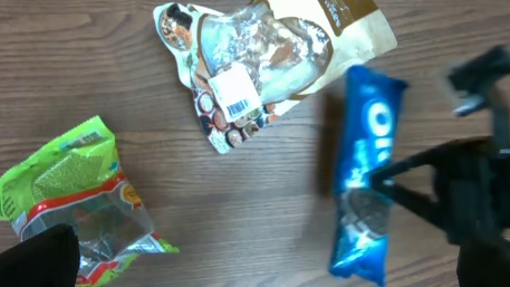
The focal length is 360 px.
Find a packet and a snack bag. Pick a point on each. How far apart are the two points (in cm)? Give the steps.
Packet: pixel (375, 91), depth ~ 32.5 cm
Snack bag: pixel (258, 55), depth ~ 34.3 cm
Difference across the image ~ 11.1 cm
Depth difference = 34.3 - 32.5 = 1.8 cm
Straight-line distance = sqrt(difference across the image**2 + depth difference**2) = sqrt(11.1**2 + 1.8**2) = 11.2 cm
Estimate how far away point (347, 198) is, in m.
0.32
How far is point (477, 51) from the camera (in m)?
0.43
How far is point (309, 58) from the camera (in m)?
0.35
